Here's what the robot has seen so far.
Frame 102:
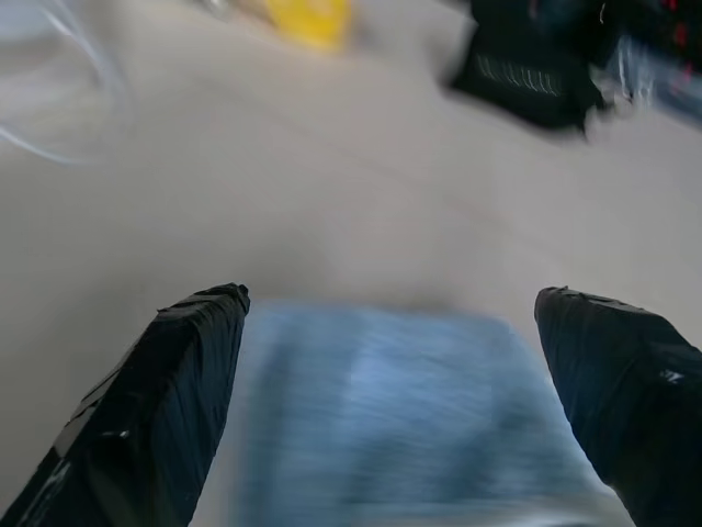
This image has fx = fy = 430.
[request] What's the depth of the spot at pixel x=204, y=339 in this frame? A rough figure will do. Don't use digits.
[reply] seven centimetres
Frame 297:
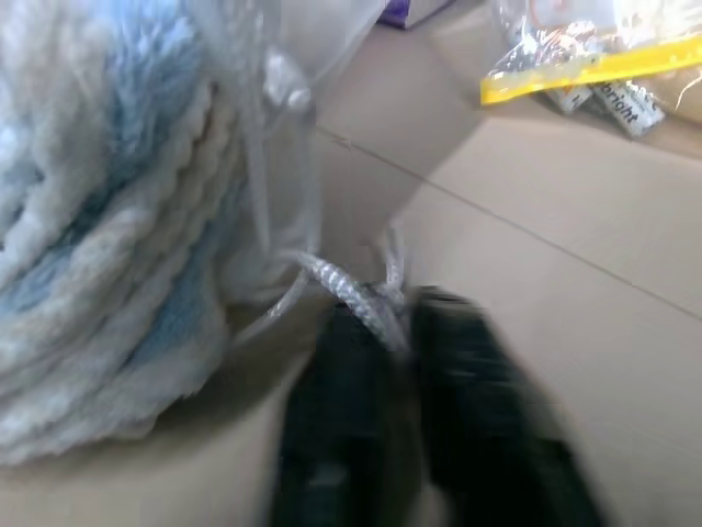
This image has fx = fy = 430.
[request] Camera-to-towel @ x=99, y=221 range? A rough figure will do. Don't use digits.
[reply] six centimetres
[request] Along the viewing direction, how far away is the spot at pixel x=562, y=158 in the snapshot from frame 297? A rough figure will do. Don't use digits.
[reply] seventeen centimetres
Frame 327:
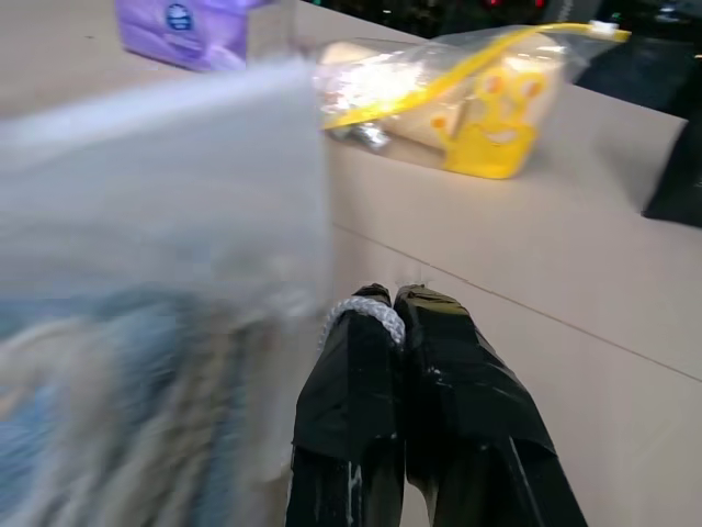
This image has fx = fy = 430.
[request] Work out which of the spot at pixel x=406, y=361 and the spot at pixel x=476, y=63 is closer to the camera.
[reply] the spot at pixel x=406, y=361
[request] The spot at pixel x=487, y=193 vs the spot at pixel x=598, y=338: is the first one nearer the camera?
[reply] no
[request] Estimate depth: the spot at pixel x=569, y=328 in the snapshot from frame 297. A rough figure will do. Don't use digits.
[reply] eleven centimetres
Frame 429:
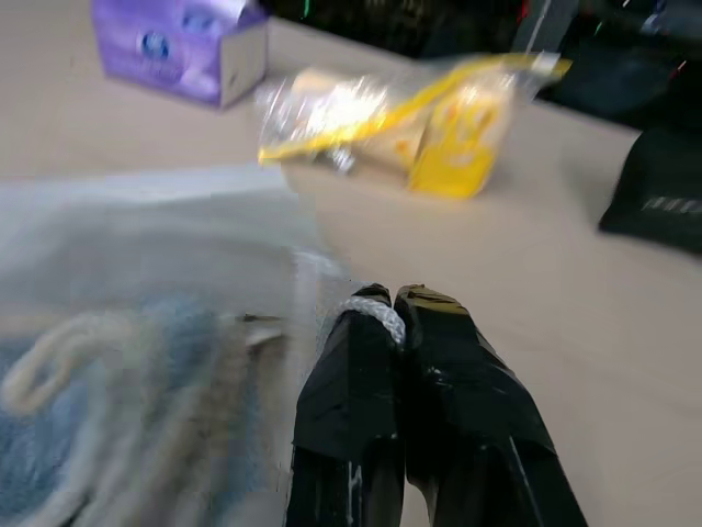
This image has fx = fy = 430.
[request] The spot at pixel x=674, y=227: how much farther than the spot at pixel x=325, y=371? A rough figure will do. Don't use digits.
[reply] twenty-four centimetres
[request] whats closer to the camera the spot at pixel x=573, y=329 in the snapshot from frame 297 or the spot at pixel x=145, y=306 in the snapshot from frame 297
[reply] the spot at pixel x=145, y=306 in the snapshot from frame 297
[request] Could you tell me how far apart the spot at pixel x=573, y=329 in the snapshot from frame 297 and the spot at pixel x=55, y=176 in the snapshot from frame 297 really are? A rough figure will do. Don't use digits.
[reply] eleven centimetres
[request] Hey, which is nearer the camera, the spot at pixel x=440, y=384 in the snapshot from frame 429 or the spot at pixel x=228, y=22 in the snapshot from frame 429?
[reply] the spot at pixel x=440, y=384 in the snapshot from frame 429
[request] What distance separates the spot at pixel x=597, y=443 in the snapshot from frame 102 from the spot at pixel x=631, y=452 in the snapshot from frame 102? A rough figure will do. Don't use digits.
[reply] one centimetre
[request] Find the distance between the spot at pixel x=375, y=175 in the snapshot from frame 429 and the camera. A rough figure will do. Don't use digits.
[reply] thirty-three centimetres
